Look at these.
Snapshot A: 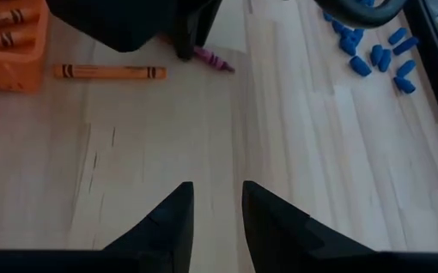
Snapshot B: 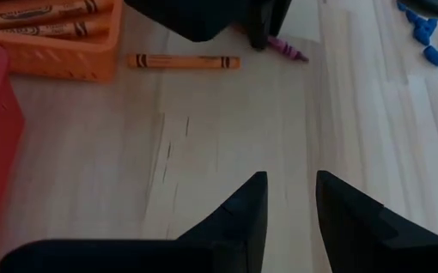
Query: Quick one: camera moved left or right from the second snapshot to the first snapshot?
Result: right
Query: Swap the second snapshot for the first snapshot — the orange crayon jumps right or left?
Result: left
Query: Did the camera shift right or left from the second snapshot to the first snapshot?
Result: right
